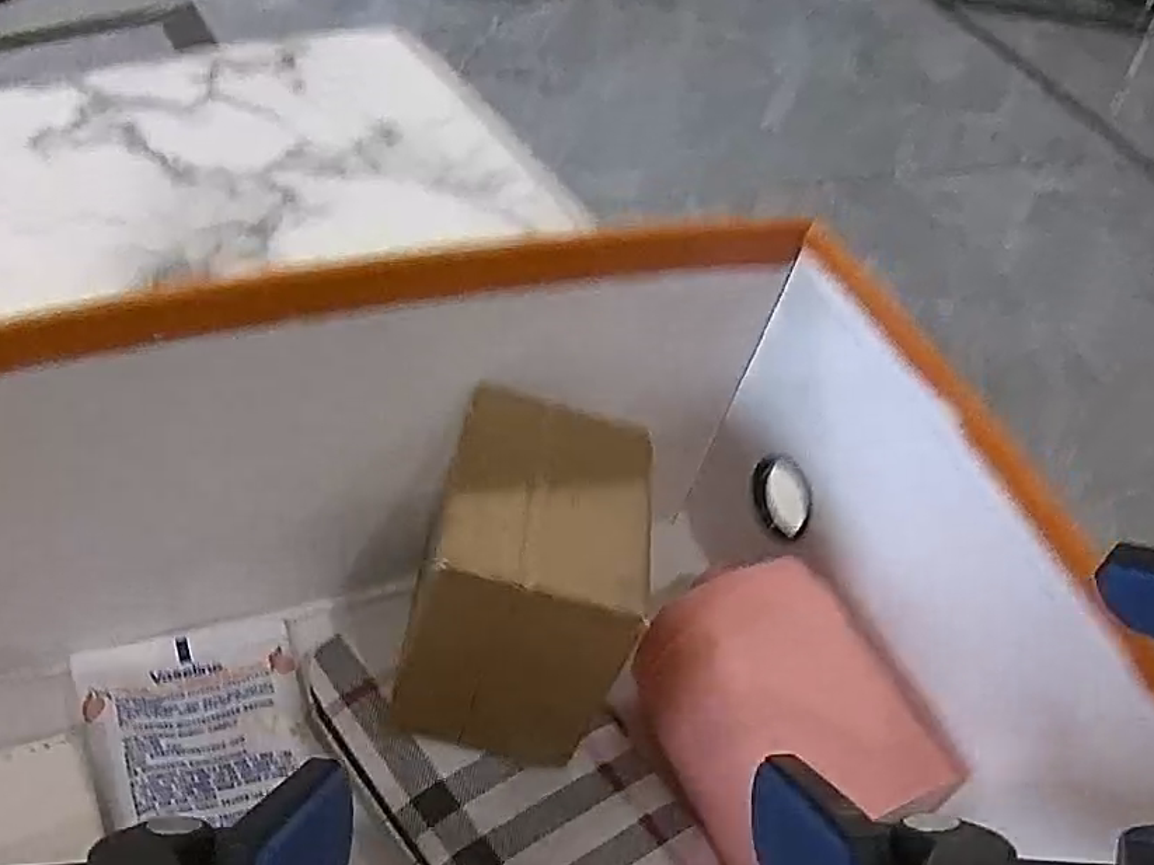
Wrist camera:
Input: If the robot picked up the plaid pouch and carried it over to the pink roll, would it move up or down in the image?
(1) up (2) down
Output: (1)
Input: Along the camera's axes, how far is it from the brown cardboard box located at column 532, row 575 to the Vaseline packet located at column 198, row 729 in each of left/right, up/down and forward/back?
(1) left 8.0 cm, then down 3.9 cm, then forward 3.6 cm (2) right 8.0 cm, then up 3.9 cm, then forward 3.6 cm (3) left 8.0 cm, then up 3.9 cm, then forward 3.6 cm (4) right 8.0 cm, then down 3.9 cm, then forward 3.6 cm
Output: (1)
Input: Getting the pink roll to the brown cardboard box located at column 532, row 575 means moving it which way on screen, right or left?
(1) right (2) left
Output: (2)
Input: With the Vaseline packet as reference, pick right or left: where is the plaid pouch in the image?
(1) right (2) left
Output: (1)
Input: The gripper's maximum opening is 8.2 cm. Is the brown cardboard box located at column 532, row 575 too wide to go between the fingers?
(1) Yes (2) No
Output: (2)
